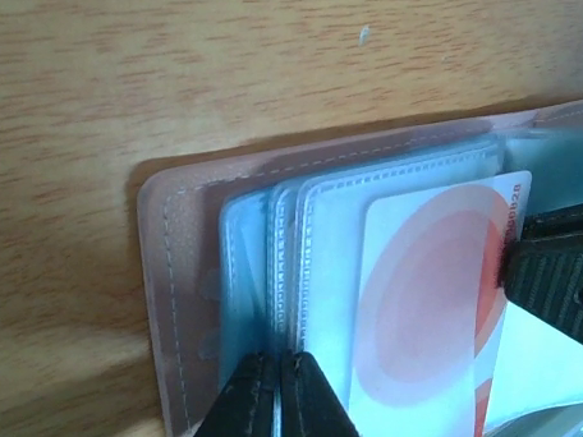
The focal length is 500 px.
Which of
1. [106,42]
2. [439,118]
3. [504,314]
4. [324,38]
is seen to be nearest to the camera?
[106,42]

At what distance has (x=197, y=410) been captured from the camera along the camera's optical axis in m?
0.096

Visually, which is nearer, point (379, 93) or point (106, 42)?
point (106, 42)

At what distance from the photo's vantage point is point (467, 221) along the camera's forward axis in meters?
0.111

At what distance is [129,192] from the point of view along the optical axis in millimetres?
77

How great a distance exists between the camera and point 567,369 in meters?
0.158

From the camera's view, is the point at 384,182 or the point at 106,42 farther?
the point at 384,182

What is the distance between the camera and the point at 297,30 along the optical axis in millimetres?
84

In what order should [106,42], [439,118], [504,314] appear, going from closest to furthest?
1. [106,42]
2. [439,118]
3. [504,314]

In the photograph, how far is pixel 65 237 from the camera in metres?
0.074

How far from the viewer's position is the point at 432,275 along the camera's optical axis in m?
0.110

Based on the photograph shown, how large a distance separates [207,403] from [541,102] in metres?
0.112

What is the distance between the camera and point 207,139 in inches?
3.21

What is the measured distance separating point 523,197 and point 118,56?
97 mm

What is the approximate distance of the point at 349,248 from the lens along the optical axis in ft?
0.303

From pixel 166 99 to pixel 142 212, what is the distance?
0.018m

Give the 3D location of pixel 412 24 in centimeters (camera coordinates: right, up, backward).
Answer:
(2.4, 3.8, -9.8)

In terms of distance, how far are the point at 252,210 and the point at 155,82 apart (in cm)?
2.5

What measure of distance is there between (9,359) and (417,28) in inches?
3.70

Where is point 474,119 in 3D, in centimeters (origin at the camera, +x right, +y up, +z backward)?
(4.2, 2.3, -11.5)

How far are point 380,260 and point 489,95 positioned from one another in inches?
2.06

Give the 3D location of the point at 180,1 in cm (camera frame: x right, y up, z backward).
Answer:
(-1.6, 3.2, -7.2)
